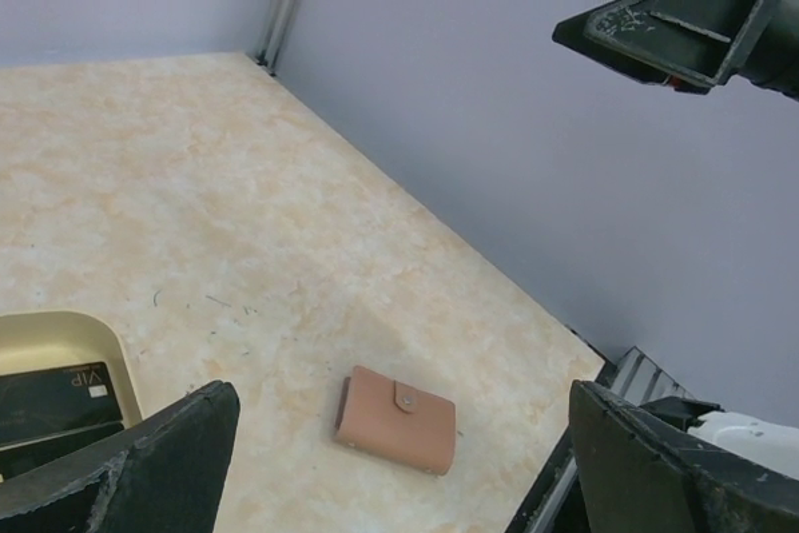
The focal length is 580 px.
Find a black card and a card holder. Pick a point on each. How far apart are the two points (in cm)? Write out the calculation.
Black card: at (39, 404), depth ≈ 39.4 cm
Card holder: at (397, 420), depth ≈ 50.2 cm
Offset in the image plane ≈ 24.8 cm
Depth offset = 50.2 − 39.4 = 10.8 cm
Total distance = √(offset in the image plane² + depth offset²) = √(24.8² + 10.8²) = 27.0 cm
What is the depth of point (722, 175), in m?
0.669
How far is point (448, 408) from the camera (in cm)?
53.8
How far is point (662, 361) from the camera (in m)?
0.796
